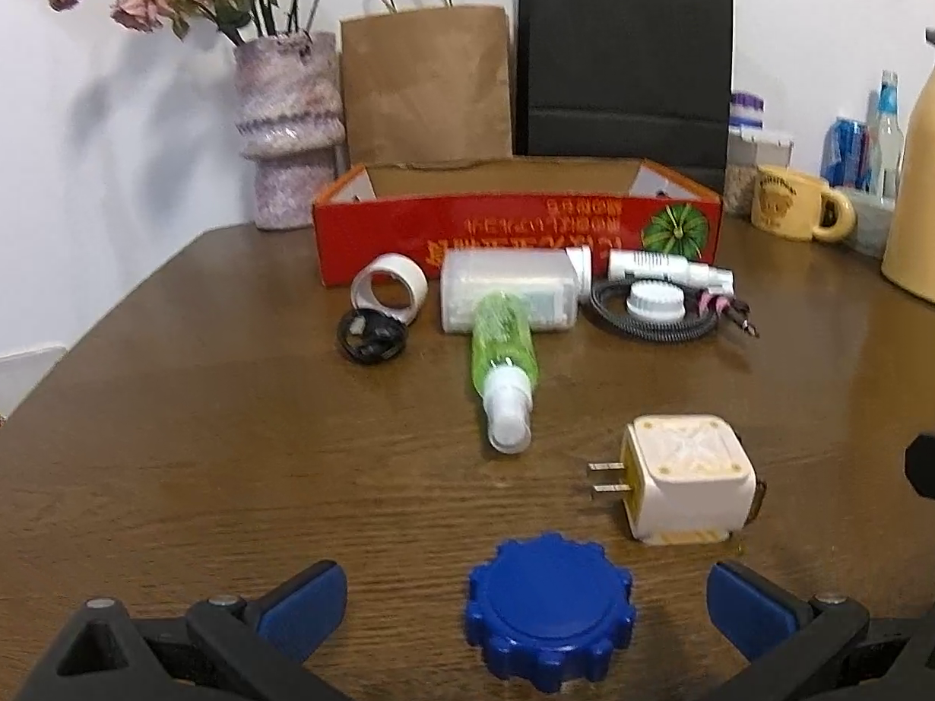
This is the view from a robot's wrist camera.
- How much is the width of the blue lid at [550, 613]?
- 5.1 cm
- How far into the scene is the mug, counting from the camera?
- 60.6 cm
- The vase at [288, 77] to the red box at [609, 204], how far?
- 40.4 cm
